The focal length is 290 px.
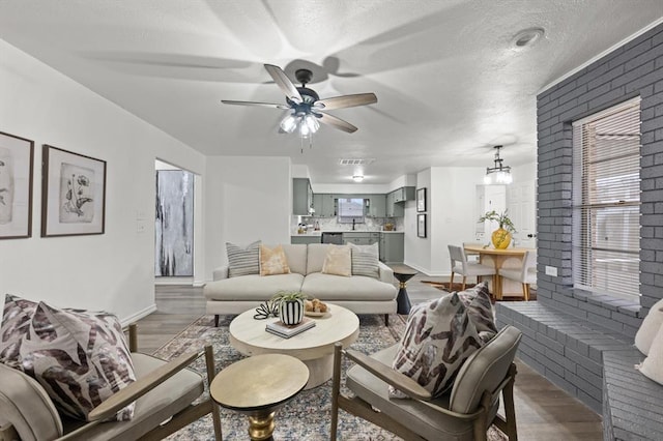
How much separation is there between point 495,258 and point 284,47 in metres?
4.07

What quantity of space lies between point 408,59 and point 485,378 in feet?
6.95

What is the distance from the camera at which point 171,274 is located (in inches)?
212

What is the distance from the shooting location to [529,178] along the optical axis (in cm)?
573

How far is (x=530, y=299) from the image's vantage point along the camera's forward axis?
4387 millimetres

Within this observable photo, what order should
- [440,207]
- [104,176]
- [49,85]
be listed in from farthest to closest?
[440,207] → [104,176] → [49,85]

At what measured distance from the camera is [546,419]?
1.75 metres

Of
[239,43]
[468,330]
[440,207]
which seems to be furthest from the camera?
[440,207]

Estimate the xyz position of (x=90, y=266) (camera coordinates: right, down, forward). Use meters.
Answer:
(-2.33, 0.45, 2.79)

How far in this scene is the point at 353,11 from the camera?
169 cm

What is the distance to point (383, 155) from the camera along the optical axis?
530 centimetres

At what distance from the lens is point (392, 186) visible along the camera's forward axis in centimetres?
872

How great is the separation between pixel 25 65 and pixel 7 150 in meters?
0.68

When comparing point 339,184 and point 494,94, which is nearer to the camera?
point 494,94

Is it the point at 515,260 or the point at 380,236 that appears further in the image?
the point at 380,236

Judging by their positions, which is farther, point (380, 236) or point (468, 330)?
point (380, 236)

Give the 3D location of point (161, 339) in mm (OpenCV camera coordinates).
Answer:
(-1712, 1192, 2906)

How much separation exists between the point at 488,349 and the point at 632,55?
2363 mm

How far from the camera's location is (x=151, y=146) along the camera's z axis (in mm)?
3766

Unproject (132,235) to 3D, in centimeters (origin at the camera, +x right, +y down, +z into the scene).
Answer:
(-234, 18, 340)

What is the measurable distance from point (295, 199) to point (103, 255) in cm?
402

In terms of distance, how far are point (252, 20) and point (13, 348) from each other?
1964 mm

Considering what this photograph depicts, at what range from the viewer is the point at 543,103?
9.09 feet
